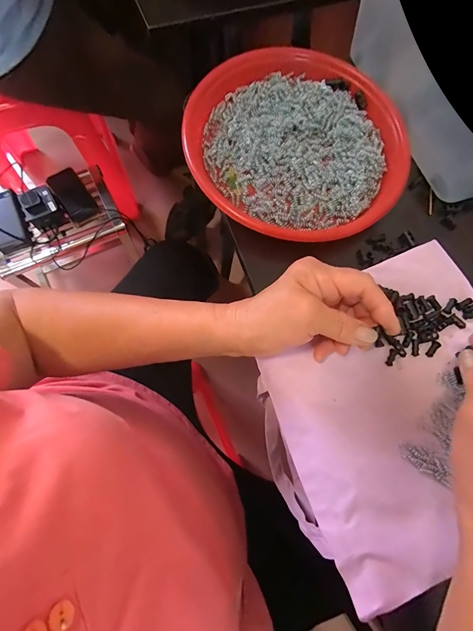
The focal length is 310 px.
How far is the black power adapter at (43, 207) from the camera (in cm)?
76.0
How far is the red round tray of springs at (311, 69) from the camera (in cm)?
33.9
